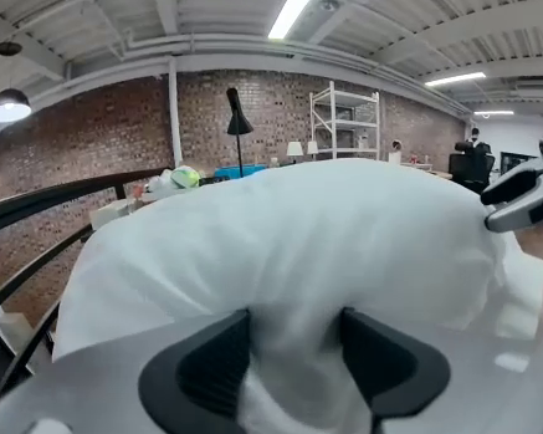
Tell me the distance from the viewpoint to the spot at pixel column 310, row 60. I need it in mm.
2640 millimeters
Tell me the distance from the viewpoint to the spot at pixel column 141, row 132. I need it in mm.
2344 millimeters
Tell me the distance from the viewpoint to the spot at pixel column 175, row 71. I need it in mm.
2133 millimeters
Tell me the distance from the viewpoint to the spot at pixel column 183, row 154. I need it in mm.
2600 millimeters
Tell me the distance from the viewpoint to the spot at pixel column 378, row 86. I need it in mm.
3072 millimeters
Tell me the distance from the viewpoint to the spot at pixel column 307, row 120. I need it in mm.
2954 millimeters
